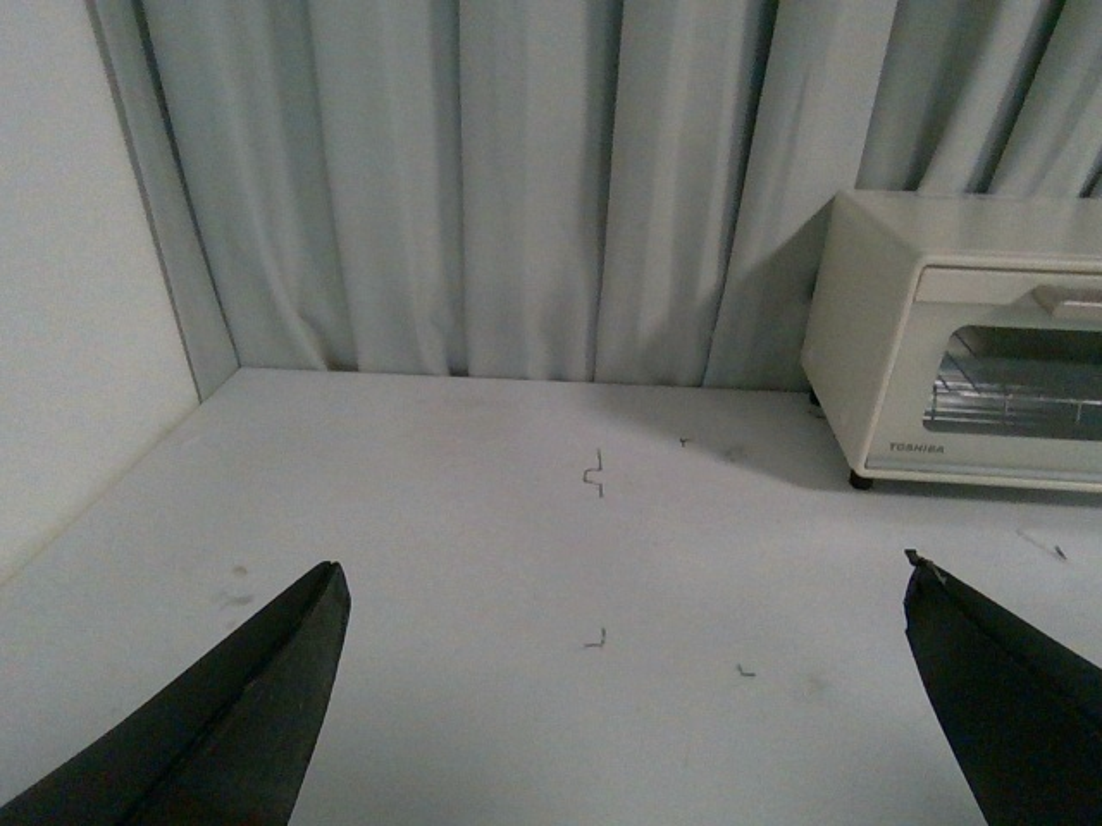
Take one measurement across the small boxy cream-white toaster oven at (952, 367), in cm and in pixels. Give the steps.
Actual span ≈ 22.8 cm
Edge pixels: (950, 481), (956, 197)
Span in pixels = √((956 - 950)² + (481 - 197)²) = 284 px
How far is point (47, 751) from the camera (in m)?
0.354
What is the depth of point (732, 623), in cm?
43.6
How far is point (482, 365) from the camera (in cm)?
67.9
